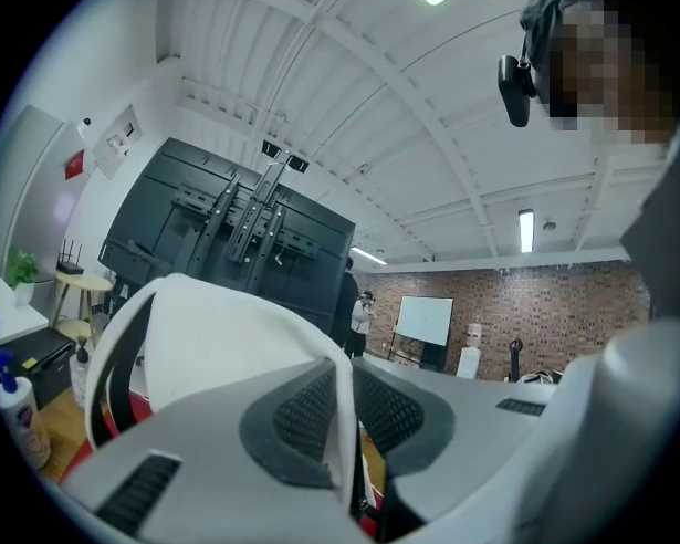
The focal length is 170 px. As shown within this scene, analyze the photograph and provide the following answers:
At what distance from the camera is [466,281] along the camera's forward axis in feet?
11.030

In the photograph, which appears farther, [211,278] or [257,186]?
[257,186]

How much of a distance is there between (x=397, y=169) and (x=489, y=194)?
142.6 cm

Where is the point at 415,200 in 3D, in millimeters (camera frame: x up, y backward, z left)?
(1225, -2569, -1284)

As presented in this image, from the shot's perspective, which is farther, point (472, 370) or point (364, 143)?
point (472, 370)

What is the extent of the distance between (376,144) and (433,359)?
3.938 metres

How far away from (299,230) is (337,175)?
2.106 metres

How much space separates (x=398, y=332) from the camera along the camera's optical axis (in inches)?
148.70

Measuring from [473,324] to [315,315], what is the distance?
352.1 centimetres

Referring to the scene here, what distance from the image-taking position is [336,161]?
2.183 metres

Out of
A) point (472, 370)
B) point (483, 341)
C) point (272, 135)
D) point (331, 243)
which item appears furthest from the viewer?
point (483, 341)

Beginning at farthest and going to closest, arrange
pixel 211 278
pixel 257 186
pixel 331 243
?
pixel 331 243 → pixel 257 186 → pixel 211 278

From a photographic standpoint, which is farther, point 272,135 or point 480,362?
point 480,362

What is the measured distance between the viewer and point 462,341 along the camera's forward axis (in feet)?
9.703

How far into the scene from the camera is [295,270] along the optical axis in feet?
2.663

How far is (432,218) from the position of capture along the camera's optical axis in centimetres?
279.1

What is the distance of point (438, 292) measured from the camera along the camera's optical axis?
3.854 metres

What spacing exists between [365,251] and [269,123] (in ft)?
11.806

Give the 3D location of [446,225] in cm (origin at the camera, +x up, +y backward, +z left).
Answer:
(91.6, -284.5, -206.7)

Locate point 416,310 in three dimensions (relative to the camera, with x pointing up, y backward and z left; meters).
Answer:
(-0.890, -3.593, -1.757)

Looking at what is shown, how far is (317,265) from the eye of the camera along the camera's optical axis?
88.6cm

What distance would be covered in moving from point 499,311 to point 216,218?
4322 mm

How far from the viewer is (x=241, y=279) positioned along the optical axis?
0.641 m
